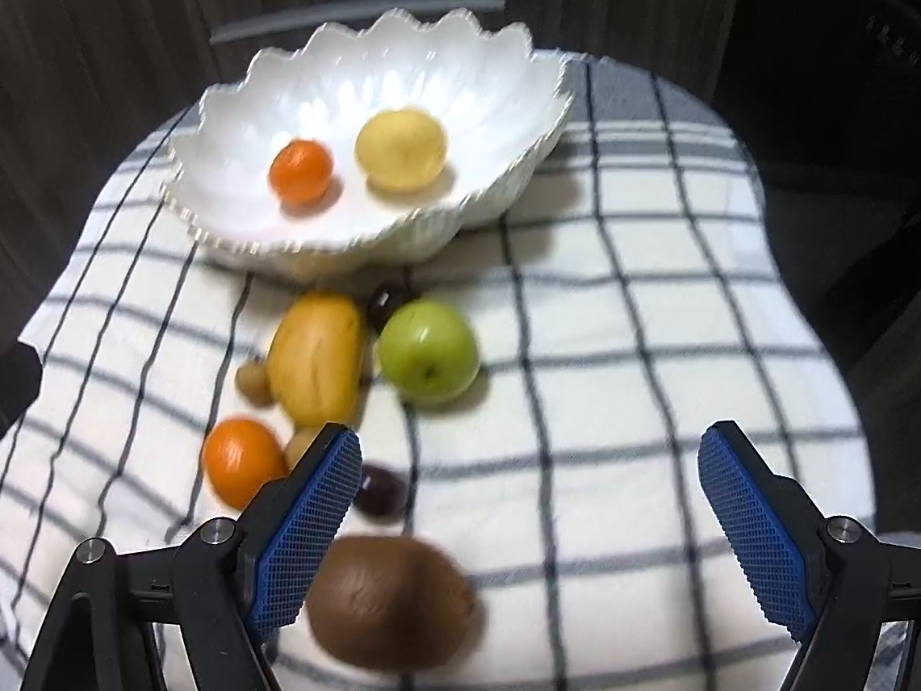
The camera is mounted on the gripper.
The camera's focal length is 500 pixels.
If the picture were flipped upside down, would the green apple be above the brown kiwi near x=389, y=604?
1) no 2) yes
1

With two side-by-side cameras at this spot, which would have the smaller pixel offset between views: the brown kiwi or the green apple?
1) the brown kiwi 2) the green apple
2

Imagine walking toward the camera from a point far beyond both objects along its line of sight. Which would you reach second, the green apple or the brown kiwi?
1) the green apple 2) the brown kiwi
2

